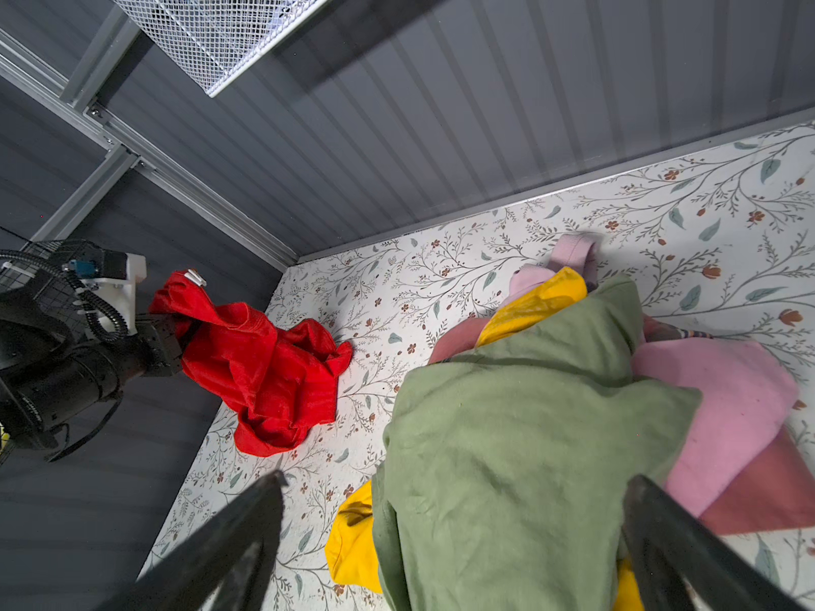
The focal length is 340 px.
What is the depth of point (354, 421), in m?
0.522
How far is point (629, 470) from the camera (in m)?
0.198
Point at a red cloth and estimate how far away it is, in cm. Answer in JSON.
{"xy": [273, 370], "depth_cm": 53.4}
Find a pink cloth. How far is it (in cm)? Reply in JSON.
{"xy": [749, 389], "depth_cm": 26.1}
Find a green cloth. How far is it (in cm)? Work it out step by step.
Position in the image: (521, 434)
Edge pixels: (384, 444), (681, 444)
Apparent size = 681 - 384 = 297 px
Real size ≈ 22.3 cm
Depth = focal length · real size / apparent size = 340 · 22.3 / 297 = 25.5 cm
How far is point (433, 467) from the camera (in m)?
0.264
